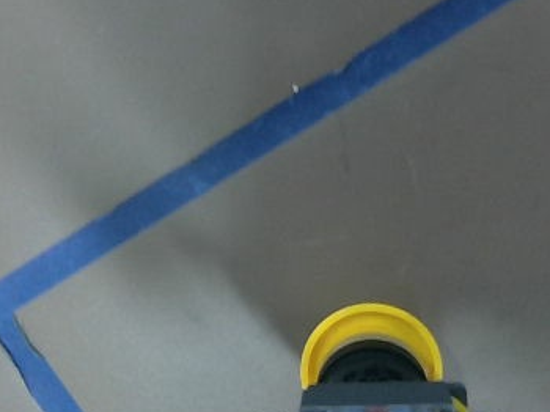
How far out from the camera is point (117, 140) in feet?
0.69

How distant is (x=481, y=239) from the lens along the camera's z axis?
207 mm

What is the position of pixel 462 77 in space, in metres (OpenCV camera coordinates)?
(0.053, -0.036, 0.200)

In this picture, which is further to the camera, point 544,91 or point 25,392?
point 25,392

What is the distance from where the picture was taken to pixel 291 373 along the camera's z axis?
8.59 inches

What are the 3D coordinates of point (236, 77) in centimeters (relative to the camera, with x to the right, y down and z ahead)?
(-1.1, -3.6, 20.5)

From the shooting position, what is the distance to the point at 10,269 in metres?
0.22

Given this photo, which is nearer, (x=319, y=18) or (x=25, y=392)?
(x=319, y=18)

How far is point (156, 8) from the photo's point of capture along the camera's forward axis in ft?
0.67

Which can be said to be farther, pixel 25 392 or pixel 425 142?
pixel 25 392

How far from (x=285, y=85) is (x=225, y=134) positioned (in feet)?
0.07

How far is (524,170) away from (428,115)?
0.03 meters

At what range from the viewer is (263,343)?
0.22 meters

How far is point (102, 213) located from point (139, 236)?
1.2 cm

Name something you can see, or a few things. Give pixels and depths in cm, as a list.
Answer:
- yellow button [370, 346]: 18.1 cm

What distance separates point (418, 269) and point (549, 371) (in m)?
0.05

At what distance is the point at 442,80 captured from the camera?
0.20 m

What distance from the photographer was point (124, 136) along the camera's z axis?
0.21 m
